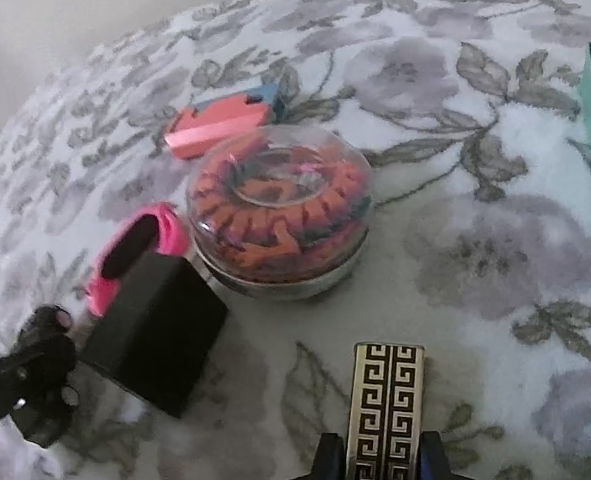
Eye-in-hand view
The distance from the camera to point 140,17 is 53.6cm.
The camera sees point 130,450 at a depth of 15.3cm.
The range from the camera to point 435,385 is 12.4cm.
Relative to the camera, point 66,329 sits at a depth of 18.8cm.
Between point 588,317 and point 119,277, the one lying at greater depth is point 119,277.
In this image, the depth of point 420,142 is roughly 18.9cm.
